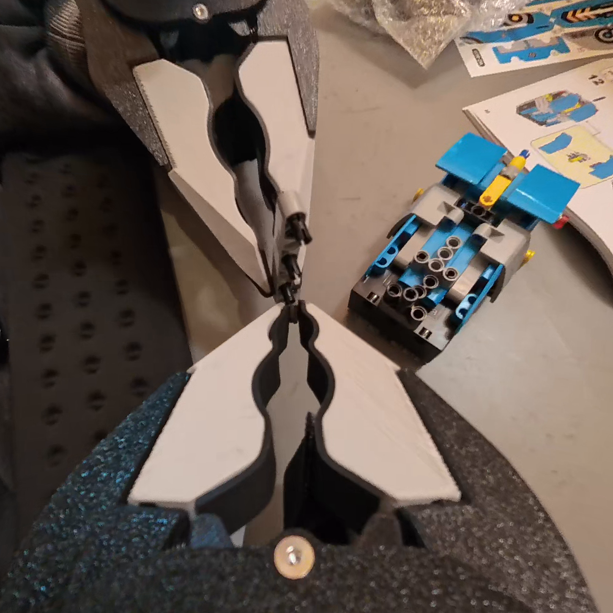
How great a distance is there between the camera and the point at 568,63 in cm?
29.7

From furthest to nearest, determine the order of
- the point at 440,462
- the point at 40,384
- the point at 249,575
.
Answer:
the point at 40,384 → the point at 440,462 → the point at 249,575

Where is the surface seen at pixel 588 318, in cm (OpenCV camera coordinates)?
(16.9, 0.9, 20.8)

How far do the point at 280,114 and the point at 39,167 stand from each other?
0.199 meters

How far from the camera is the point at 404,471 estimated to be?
0.216 ft

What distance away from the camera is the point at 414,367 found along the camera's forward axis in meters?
0.199

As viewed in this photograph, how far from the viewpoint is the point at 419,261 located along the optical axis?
17.1 cm

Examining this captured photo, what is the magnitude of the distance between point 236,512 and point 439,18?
1.137 ft

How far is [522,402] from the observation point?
0.188 meters

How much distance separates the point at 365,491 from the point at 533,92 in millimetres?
336

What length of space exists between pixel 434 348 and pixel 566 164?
174 mm

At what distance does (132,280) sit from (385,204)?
0.175 meters

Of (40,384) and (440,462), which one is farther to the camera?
(40,384)

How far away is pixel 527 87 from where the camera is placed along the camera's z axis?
287 millimetres

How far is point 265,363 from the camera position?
0.319 ft

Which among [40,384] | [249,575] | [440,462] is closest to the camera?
[249,575]

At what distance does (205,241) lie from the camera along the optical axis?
24.0 centimetres

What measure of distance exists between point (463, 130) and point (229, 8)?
0.642 feet

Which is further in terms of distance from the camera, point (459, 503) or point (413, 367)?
point (413, 367)

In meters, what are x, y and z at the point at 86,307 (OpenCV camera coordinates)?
(-0.130, 0.002, 0.199)

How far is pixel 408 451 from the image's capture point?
7.0 centimetres

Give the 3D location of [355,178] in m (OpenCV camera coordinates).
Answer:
(0.036, -0.090, 0.258)
